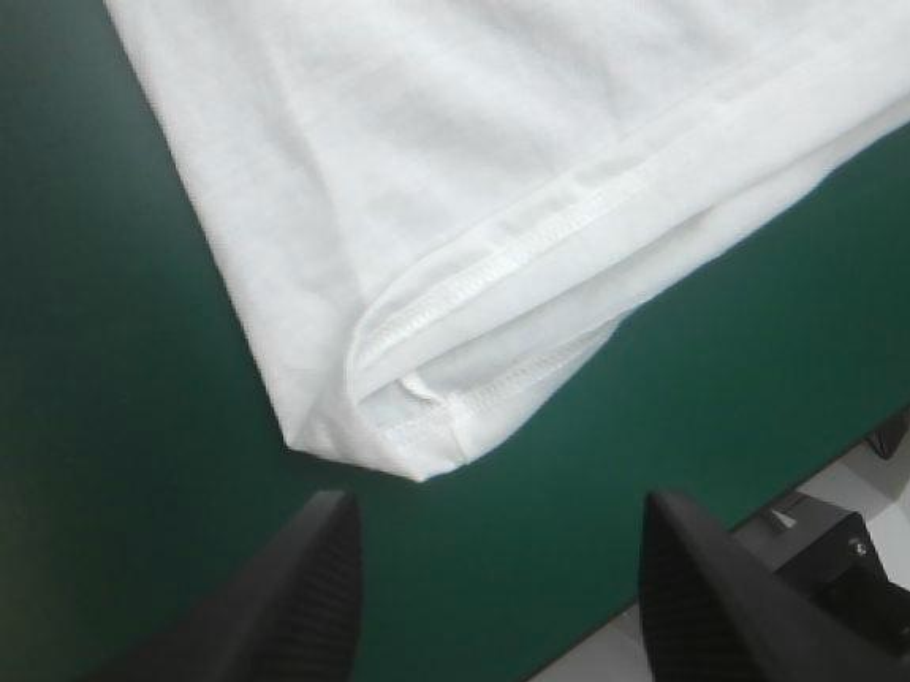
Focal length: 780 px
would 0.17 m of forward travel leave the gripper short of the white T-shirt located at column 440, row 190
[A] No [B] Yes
[A]
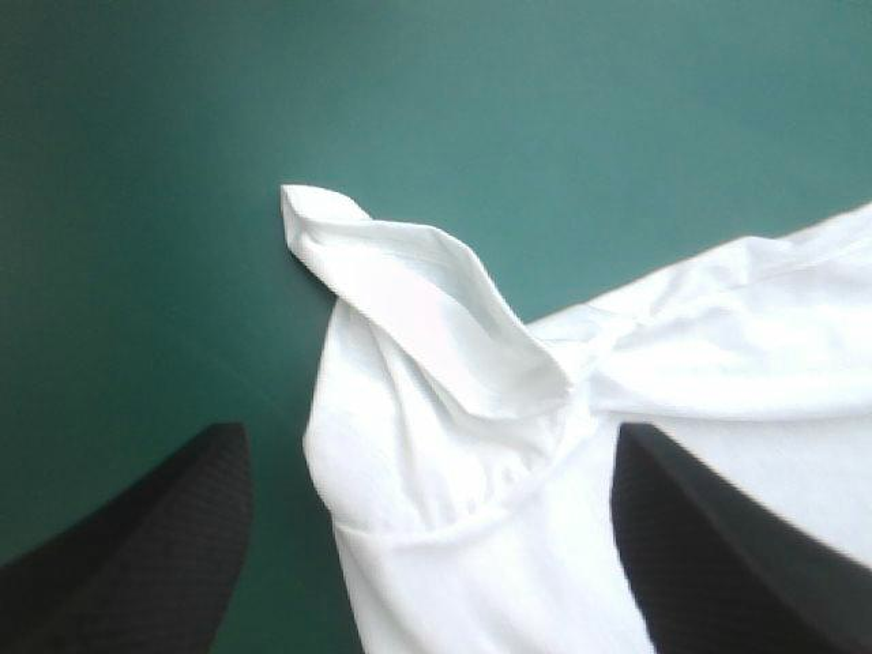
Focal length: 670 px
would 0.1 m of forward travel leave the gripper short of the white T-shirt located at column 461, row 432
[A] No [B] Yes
[B]
